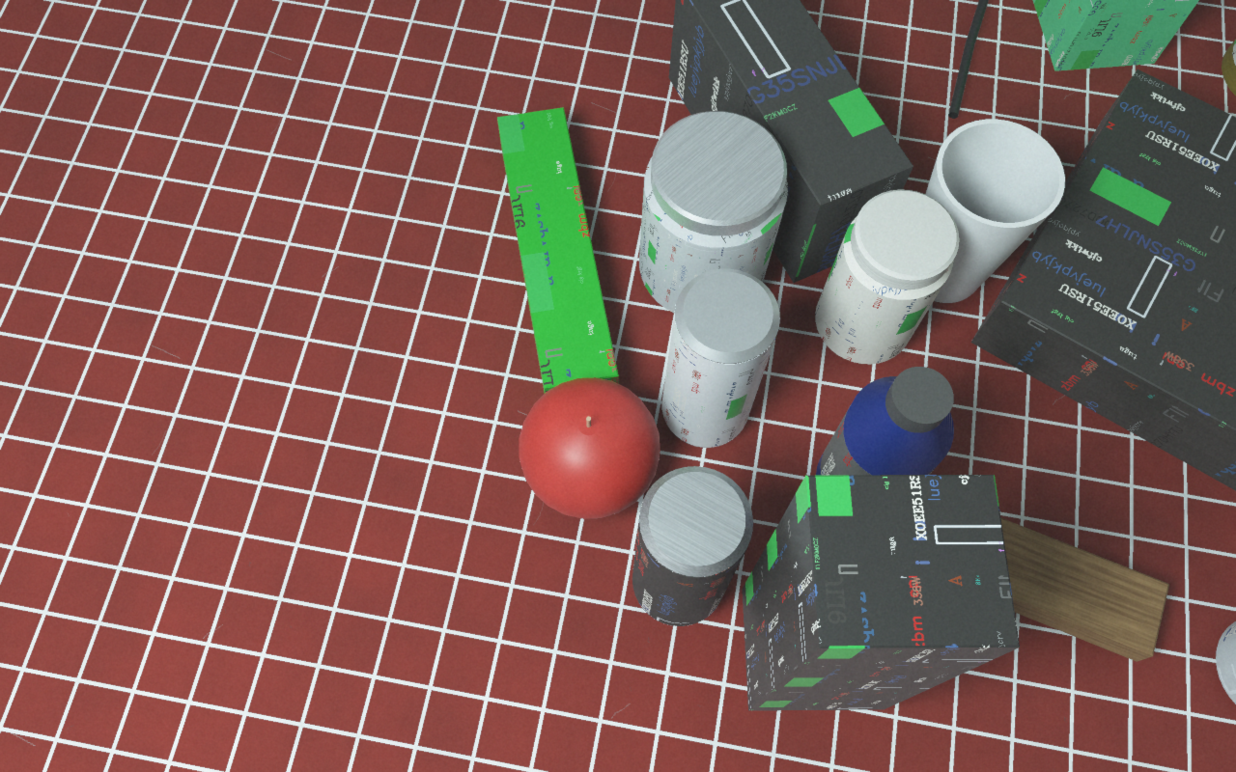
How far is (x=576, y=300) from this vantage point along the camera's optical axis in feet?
2.153

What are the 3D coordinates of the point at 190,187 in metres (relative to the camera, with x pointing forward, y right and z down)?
(0.726, -0.283, -0.132)

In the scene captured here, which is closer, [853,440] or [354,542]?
[853,440]

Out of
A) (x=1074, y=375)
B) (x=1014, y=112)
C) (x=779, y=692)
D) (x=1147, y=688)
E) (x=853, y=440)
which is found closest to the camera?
(x=779, y=692)

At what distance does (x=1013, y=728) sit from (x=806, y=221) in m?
0.307

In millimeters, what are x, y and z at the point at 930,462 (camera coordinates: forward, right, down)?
(556, 159, 39)

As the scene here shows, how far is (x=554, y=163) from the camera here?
2.274 feet

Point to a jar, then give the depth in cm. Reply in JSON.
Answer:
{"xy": [886, 275], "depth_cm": 58.2}

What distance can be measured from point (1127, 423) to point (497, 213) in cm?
41.5

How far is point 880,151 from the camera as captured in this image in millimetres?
631

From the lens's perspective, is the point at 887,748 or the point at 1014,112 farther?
the point at 1014,112

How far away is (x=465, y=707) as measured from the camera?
0.601 m

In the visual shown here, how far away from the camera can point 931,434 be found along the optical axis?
1.782ft

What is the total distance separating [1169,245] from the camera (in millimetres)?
653

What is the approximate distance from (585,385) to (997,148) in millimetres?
278

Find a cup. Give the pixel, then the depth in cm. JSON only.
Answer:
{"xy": [996, 190], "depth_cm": 66.3}

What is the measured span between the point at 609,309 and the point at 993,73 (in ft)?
1.076

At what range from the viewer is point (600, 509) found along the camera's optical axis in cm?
59.8

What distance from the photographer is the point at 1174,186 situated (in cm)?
66.9
